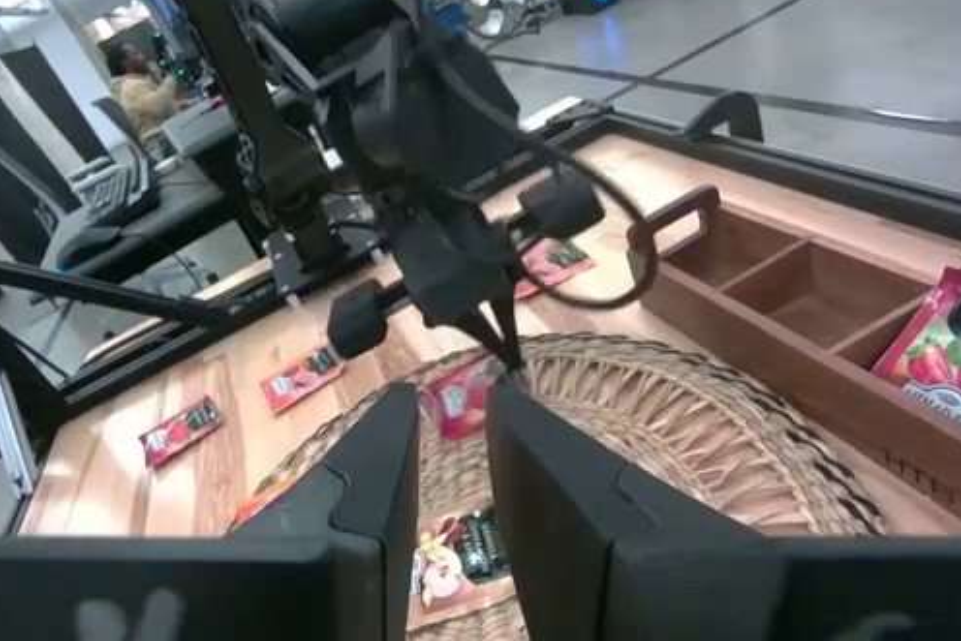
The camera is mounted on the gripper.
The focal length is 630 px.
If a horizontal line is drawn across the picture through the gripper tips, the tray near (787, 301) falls above it.
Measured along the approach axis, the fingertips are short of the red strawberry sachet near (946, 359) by 149 millimetres.
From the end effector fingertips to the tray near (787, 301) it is 355 millimetres.
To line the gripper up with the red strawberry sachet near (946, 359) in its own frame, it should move 229 millimetres to the right and 65 millimetres down.
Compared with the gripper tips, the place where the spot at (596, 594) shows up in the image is lower.
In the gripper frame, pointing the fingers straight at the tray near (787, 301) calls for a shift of 228 millimetres to the right and 80 millimetres down.
